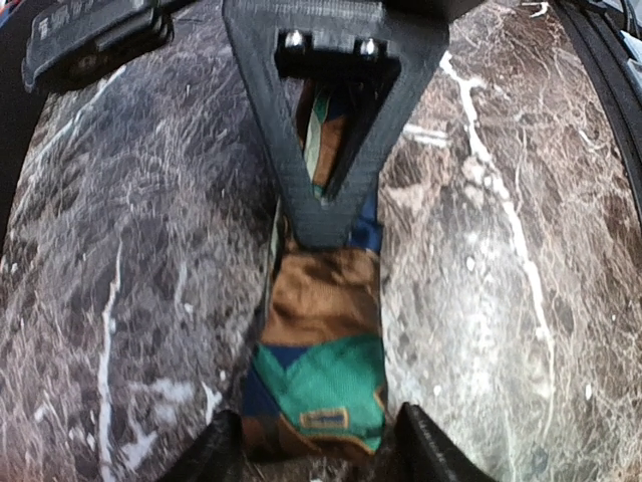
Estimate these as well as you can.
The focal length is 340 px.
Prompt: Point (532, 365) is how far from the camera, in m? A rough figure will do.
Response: Point (532, 365) sits about 0.10 m away.

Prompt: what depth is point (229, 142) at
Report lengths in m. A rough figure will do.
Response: Approximately 0.16 m.

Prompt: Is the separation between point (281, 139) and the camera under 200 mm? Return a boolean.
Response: True

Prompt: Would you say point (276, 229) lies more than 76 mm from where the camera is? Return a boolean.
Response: True

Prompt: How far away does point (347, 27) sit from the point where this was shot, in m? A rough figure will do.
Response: Around 0.08 m.

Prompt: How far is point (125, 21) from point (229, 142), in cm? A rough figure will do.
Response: Straight line: 8 cm.

